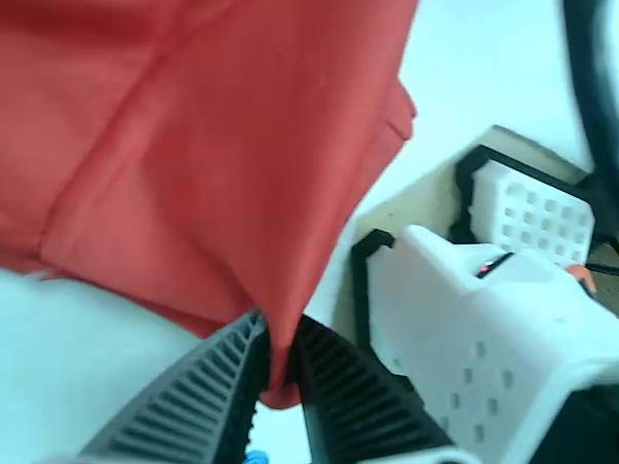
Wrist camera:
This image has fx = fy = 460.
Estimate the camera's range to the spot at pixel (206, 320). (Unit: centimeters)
about 15.4 centimeters
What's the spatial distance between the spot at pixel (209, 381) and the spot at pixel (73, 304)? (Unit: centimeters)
about 9.5 centimeters
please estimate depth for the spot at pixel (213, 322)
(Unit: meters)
about 0.154 meters
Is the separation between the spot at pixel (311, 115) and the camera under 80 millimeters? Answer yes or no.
no
